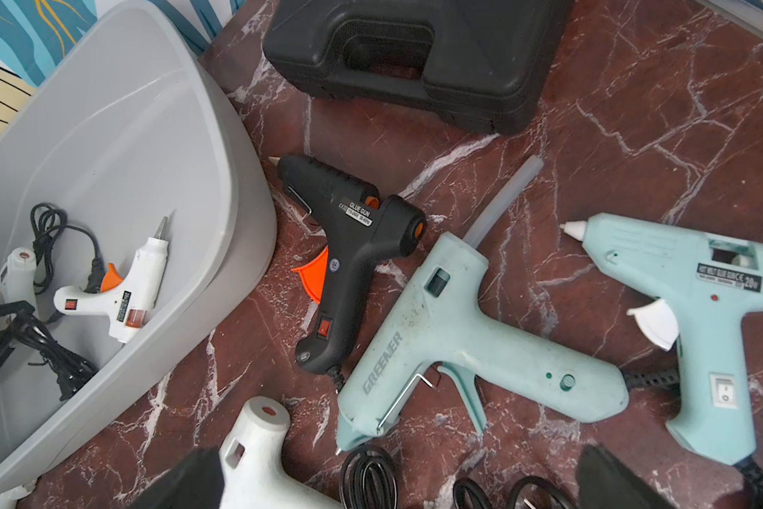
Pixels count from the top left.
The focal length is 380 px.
Operator: What's the approach distance from the fingertips to the black case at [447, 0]? Reply in plain English.
Robot: The approach depth from the fingertips to the black case is about 24.0 centimetres.
Operator: How far forward is the white hot melt glue gun at [124, 300], measured from the fingertips along where the gripper points? Reply in plain English.
Robot: The gripper's remaining advance to be level with the white hot melt glue gun at [124, 300] is 25.8 centimetres.
Operator: Is moving up or moving down in the wrist cam view what aims the gripper at the black case? Reply in plain English.
Robot: Aiming the end effector at the black case requires, in the camera image, a move up.
Operator: Are your fingers closer to the small teal gun at [712, 277] or the large pale teal gun at [436, 325]? Reply in plain English.
Robot: Of the two candidates, the small teal gun at [712, 277] and the large pale teal gun at [436, 325], the one nearest the TCP is the large pale teal gun.
Operator: How much do the fingers need to go left or right to get in line with the black case? Reply in plain English.
Robot: Laterally, the black case lies away from the gripper tips by 3.3 centimetres to the right.
Operator: Left or right of the gripper: the white hot melt glue gun at [124, 300]? Reply in plain English.
Robot: Measured against the claw, the white hot melt glue gun at [124, 300] lies left.
